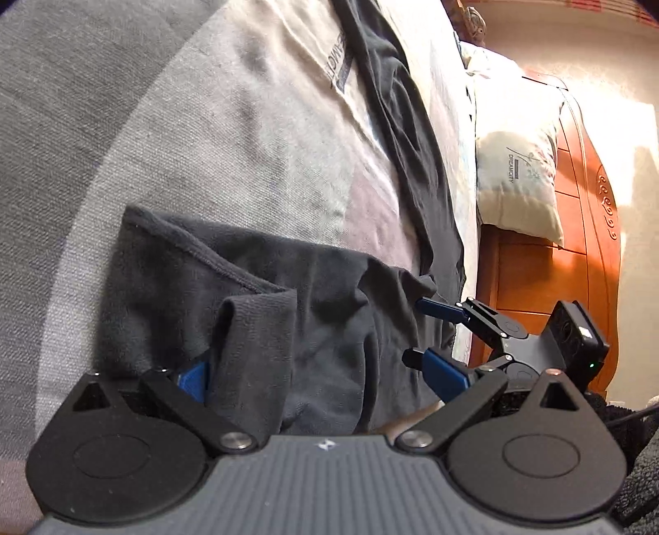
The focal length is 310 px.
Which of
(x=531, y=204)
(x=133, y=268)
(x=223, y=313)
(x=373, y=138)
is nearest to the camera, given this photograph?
(x=133, y=268)

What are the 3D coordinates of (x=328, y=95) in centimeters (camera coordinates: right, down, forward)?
(0.1, -13.9, 20.1)

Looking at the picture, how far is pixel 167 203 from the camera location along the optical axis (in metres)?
0.112

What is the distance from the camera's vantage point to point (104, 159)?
0.085 metres

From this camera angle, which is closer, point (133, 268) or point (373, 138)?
point (133, 268)

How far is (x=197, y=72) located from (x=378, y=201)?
0.203 m

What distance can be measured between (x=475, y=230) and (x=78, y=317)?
96.1 cm

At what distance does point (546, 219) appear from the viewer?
77.8cm

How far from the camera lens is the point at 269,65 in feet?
0.480

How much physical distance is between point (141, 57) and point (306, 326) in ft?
0.579

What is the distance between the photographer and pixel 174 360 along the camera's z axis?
0.114 metres

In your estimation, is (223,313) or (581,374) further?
(581,374)

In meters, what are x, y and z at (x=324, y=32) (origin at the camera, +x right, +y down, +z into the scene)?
(-0.002, -0.202, 0.190)

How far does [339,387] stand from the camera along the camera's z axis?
0.694 feet

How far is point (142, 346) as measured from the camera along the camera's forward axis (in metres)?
0.103

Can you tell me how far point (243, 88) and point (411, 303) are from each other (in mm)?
275

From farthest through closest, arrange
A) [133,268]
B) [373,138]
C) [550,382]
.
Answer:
[373,138] > [133,268] > [550,382]

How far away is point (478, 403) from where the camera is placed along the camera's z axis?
0.074 m

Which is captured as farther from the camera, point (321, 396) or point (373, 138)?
point (373, 138)

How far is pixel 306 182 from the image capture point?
0.616ft

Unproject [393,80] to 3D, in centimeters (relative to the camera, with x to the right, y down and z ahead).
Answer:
(8.1, -24.3, 31.1)

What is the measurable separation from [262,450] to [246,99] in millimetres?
158

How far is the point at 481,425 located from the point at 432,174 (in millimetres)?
429
